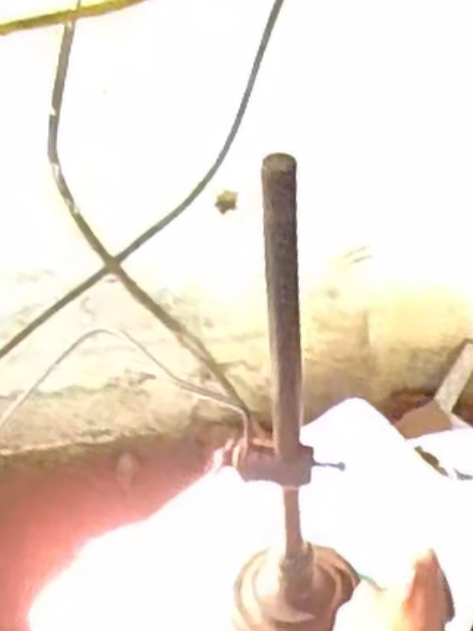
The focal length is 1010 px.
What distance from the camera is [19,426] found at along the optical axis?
1.831 metres

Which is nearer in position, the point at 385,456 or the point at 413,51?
the point at 385,456

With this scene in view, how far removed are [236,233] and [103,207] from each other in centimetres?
23.7

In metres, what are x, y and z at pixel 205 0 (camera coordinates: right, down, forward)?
(-0.039, -0.409, 1.383)

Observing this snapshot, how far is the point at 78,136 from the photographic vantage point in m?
1.423

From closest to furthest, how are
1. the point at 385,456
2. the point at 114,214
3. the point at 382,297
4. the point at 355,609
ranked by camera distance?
1. the point at 355,609
2. the point at 385,456
3. the point at 114,214
4. the point at 382,297

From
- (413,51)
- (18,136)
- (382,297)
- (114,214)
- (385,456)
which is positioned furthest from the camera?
(382,297)

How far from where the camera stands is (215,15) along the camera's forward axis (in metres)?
1.389

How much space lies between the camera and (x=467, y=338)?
1910mm

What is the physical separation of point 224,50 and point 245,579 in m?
0.945

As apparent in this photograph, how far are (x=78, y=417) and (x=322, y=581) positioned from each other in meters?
1.267

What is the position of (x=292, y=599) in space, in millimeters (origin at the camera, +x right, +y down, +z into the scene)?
(34, 177, 610)

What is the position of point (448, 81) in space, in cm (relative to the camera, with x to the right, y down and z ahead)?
(35.5, -38.7, 172.1)

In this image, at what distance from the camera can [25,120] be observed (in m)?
1.341

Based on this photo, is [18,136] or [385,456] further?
[18,136]

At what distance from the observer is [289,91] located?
1655mm

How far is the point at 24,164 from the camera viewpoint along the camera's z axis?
1410 mm

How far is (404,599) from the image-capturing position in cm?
52.7

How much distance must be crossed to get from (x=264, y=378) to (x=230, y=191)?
401 mm

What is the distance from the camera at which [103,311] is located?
1.669 meters

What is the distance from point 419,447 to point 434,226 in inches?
44.31

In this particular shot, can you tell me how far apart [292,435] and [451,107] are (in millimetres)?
1330

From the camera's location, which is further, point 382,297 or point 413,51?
point 382,297
